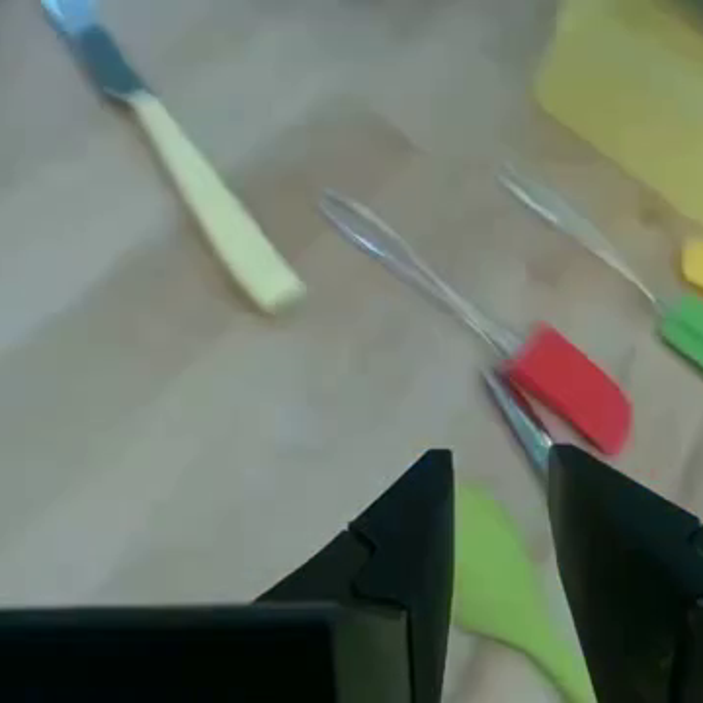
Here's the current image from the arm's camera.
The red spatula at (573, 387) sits 6.7 inches from the gripper's fingertips.
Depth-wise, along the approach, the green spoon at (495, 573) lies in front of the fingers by 3.8 inches.
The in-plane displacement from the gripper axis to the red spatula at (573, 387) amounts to 1.9 inches right and 2.0 inches down.
